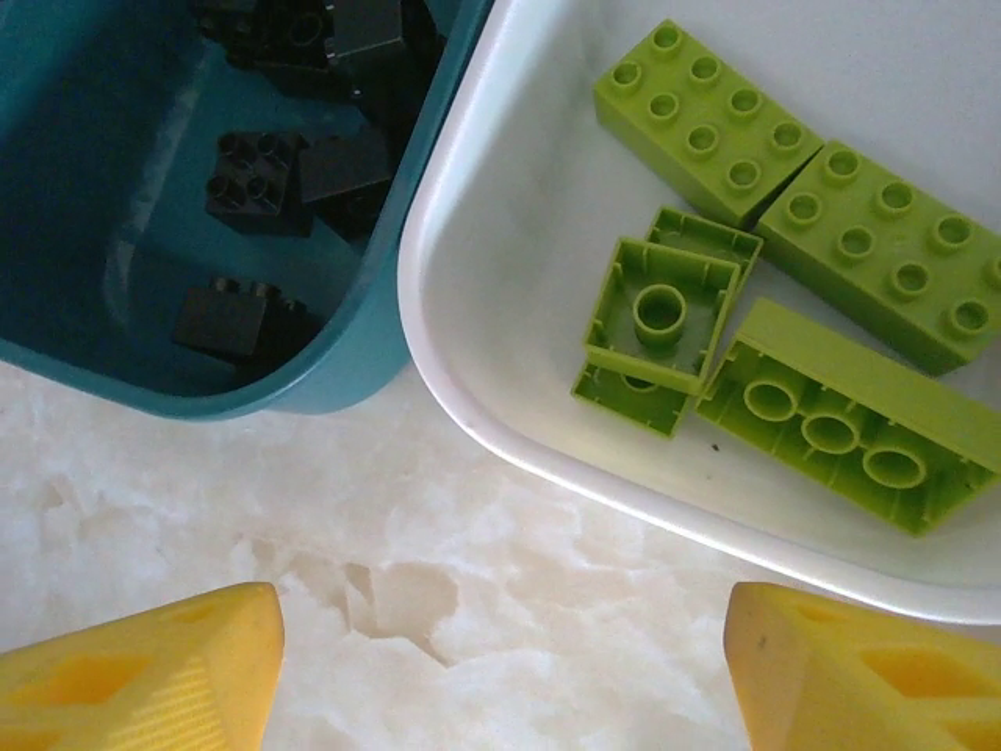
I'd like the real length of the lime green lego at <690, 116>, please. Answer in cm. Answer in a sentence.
The maximum extent of the lime green lego at <690, 116> is roughly 6.1 centimeters.
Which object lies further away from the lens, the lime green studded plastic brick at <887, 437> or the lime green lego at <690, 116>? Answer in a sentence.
Between the lime green studded plastic brick at <887, 437> and the lime green lego at <690, 116>, the greater distance from the camera belongs to the lime green lego.
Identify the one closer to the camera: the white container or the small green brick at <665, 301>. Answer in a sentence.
Of the white container and the small green brick at <665, 301>, nearest the camera position is the small green brick.
